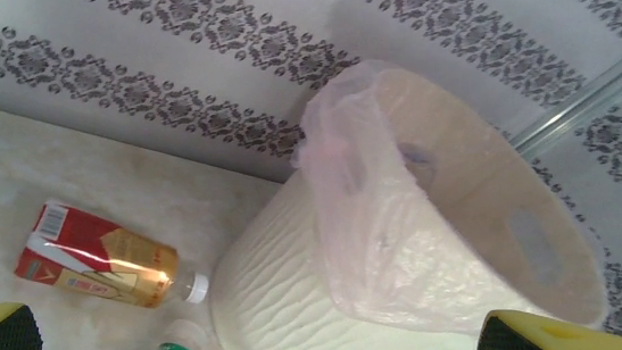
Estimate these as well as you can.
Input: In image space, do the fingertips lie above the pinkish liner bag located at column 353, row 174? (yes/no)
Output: No
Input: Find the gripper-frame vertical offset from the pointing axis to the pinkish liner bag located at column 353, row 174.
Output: 70 mm down
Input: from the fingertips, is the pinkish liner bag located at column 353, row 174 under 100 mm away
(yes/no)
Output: No
